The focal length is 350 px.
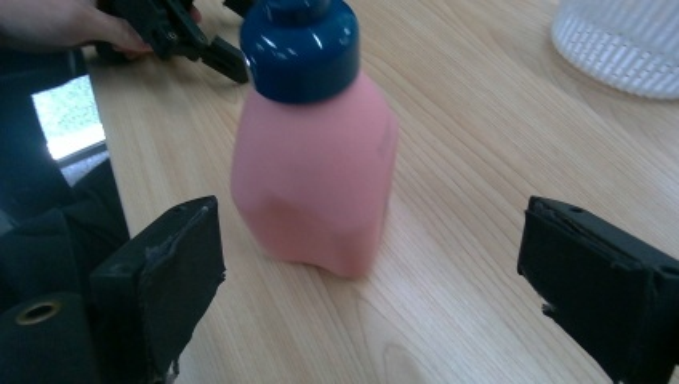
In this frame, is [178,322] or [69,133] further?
[69,133]

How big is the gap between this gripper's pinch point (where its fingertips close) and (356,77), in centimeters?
4.6

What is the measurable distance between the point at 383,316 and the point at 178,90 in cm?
24.5

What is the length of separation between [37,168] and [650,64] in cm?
56.5

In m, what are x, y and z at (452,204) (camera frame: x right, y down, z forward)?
(0.071, 0.007, 0.216)

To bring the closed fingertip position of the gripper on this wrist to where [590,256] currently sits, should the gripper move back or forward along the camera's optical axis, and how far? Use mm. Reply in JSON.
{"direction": "back", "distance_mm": 41}

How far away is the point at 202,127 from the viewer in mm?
265

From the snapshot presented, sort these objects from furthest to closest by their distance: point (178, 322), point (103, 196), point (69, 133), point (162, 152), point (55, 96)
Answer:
point (55, 96) → point (69, 133) → point (103, 196) → point (162, 152) → point (178, 322)

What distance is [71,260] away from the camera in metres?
0.267

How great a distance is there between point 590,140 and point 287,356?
241 mm

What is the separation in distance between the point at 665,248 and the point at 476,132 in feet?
0.410

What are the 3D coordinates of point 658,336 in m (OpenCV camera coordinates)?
(0.056, 0.025, 0.060)

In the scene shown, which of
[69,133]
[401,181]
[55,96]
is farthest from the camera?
[55,96]

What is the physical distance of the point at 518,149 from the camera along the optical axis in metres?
0.237

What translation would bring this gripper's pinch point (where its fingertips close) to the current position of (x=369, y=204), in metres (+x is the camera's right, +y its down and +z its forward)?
(0.003, -0.004, 0.024)

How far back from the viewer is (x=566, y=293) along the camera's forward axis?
79mm

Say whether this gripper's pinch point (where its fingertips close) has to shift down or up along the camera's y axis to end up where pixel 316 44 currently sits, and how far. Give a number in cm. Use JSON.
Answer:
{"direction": "up", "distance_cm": 5.0}

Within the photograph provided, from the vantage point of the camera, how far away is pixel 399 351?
6.73 inches

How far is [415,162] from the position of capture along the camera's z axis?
0.772ft

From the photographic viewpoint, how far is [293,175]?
0.126 metres

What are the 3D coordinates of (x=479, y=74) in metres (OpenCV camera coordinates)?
(0.116, -0.097, 0.283)

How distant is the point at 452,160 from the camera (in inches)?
9.24

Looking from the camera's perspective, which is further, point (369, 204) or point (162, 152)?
point (162, 152)

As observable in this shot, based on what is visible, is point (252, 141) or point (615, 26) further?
point (615, 26)

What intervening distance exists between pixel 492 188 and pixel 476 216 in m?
0.025

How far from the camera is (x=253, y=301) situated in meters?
0.188
